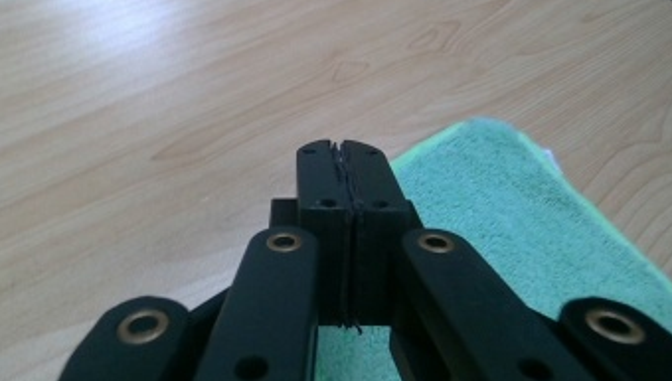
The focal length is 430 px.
Point (364, 188) vs point (103, 186), which is nearer the lens? Reply in plain English. In this photo, of point (364, 188) and point (103, 186), the one closer to the camera is point (364, 188).
What's the range from the camera to point (360, 380)? Reply in plain English. From the lens, point (360, 380) is about 18.1 cm away.
Please report the distance between the lens and point (145, 186). Reply in plain English. Looking through the camera, point (145, 186) is about 21.6 cm away.
Point (421, 56) is how far from the camera? Reply in plain English. In camera coordinates, point (421, 56) has a depth of 31.1 cm.
Camera-to-point (542, 255) range? Reply in plain English. From the viewpoint of this photo, point (542, 255) is 23.3 cm away.
I'd like the distance from the camera to point (487, 297). Reply in plain English. From where the picture was taken, point (487, 297) is about 6.5 cm away.
